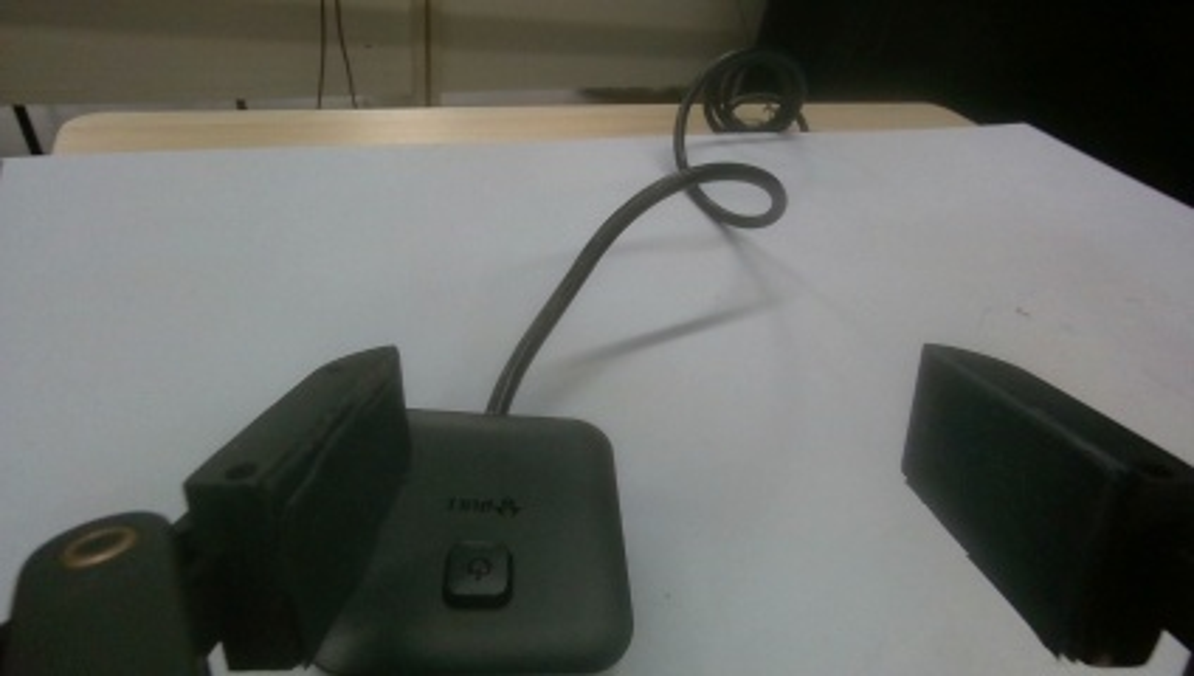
**What's the small square button at column 480, row 576's width?**
It measures about 0.5 inches.

**Estimate the distance between the camera and the small square button at column 480, row 576.**
Depth: 4.6 inches.

